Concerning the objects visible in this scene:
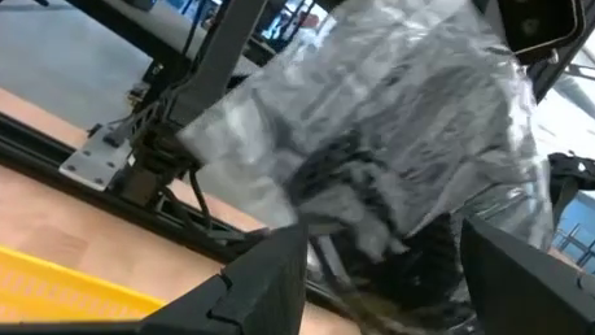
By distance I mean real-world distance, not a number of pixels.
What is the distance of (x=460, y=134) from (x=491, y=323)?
0.178 feet

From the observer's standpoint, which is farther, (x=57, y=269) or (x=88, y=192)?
(x=88, y=192)

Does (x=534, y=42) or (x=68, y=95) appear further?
(x=68, y=95)

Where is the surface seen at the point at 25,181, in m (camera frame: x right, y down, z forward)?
(-0.281, 0.014, 0.466)

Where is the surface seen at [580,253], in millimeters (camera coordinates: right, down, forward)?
(2857, 876, 3946)

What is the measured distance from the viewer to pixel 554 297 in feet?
0.206

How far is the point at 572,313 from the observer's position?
5.9 cm

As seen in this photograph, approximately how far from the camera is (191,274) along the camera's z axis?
19.29 inches

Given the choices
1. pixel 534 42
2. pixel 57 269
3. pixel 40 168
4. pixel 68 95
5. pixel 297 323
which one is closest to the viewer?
pixel 297 323

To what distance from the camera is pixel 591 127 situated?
4.319 m

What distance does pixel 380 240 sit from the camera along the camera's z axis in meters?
0.119

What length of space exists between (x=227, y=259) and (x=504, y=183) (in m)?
0.471

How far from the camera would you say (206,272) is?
20.19 inches

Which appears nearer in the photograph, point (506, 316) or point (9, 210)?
point (506, 316)

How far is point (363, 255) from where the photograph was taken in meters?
0.120

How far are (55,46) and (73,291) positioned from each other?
12.539 feet

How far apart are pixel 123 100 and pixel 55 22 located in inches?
52.29

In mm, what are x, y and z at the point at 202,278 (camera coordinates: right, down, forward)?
(-107, 127, 498)

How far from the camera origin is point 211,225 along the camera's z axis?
1.872 ft

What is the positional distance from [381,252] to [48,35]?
13.973 ft

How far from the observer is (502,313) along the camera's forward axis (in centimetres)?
8.0

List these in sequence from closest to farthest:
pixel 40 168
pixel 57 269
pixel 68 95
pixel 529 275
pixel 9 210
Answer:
pixel 529 275 → pixel 57 269 → pixel 9 210 → pixel 40 168 → pixel 68 95

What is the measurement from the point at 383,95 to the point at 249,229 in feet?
1.871
